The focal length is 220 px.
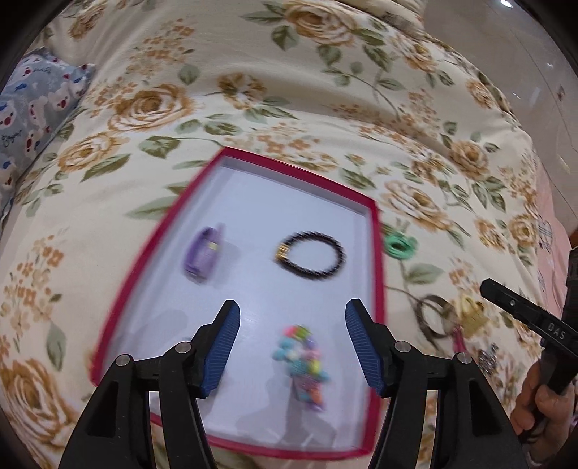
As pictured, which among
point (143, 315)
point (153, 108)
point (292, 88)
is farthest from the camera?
point (292, 88)

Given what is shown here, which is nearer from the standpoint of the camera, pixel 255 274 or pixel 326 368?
pixel 326 368

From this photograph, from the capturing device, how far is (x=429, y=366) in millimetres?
64

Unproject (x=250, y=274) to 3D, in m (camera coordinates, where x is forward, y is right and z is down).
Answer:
(0.198, -0.039, 0.025)

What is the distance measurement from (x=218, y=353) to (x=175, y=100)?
18.05 inches

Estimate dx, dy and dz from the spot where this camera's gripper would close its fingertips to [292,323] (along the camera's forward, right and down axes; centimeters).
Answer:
(5.3, 0.0, 3.1)

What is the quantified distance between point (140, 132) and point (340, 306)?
426 millimetres

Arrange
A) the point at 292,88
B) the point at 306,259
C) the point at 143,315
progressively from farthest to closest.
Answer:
the point at 292,88
the point at 306,259
the point at 143,315

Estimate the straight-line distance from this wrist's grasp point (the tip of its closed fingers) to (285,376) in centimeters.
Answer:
7.2

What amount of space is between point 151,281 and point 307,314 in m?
0.141

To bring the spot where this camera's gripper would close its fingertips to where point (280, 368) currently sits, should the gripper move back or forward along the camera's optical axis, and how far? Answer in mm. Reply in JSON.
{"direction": "forward", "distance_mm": 27}

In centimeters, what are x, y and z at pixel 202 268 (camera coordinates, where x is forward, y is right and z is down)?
(17.5, -7.5, 1.8)

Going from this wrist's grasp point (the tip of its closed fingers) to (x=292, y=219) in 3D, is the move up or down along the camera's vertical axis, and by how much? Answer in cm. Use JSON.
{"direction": "up", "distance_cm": 6.5}

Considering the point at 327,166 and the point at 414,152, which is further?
the point at 414,152

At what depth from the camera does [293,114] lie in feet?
1.334

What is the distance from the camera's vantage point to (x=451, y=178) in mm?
470

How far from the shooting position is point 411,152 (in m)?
0.460

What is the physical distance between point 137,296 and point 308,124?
411 mm

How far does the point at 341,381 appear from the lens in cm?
16.2

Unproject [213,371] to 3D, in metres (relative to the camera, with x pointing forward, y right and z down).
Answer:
(0.071, -0.030, 0.047)

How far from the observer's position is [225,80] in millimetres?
336

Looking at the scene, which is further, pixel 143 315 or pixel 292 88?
pixel 292 88

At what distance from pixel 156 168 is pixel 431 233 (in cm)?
43.1

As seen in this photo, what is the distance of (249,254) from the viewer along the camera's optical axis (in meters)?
0.210

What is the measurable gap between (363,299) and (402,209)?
0.189 meters

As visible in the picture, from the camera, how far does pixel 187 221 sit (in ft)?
0.682

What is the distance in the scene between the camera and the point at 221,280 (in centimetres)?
18.7
